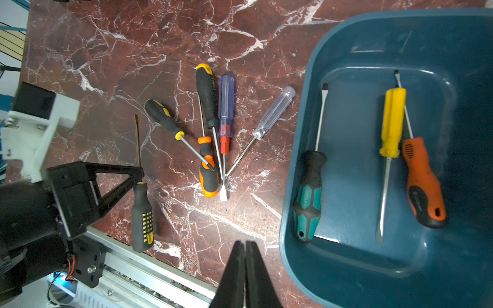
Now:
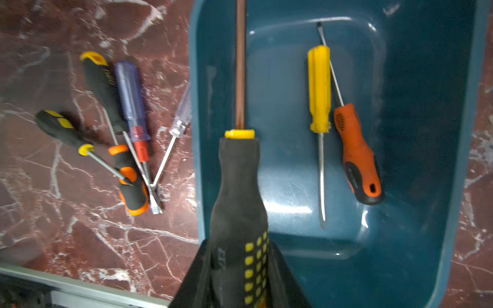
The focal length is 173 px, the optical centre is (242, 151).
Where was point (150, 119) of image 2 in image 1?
[234, 121]
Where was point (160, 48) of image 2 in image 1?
[256, 69]
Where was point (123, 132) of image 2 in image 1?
[212, 127]
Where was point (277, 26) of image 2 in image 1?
[360, 68]
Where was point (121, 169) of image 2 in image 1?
[205, 156]
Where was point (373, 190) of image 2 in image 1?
[438, 214]
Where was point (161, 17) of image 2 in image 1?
[262, 47]
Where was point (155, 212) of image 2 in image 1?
[221, 198]
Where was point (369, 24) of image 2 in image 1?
[443, 78]
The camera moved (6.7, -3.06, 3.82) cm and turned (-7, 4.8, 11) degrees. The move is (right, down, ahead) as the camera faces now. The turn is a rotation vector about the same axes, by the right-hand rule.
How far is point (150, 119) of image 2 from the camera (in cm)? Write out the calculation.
Match in image 1: (234, 121)
Lens distortion: small
With the camera's turn undone = (234, 121) rotated by (7, -4.8, -11) degrees = (211, 102)
Shift in x = 211 - 150 = 61 px
Pixels from centre = 211 - 242 = -31 px
Depth = (focal length * move right - pixels from centre * move ahead) / shift = (173 * 6.7 - (-31) * 3.82) / 61 = (1159.1 - (-118.42)) / 61 = 1277.52 / 61 = 20.9 cm
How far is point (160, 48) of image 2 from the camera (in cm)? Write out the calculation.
Match in image 1: (256, 69)
Lens distortion: small, but non-square pixels can throw off triangulation
Depth: about 19.2 cm
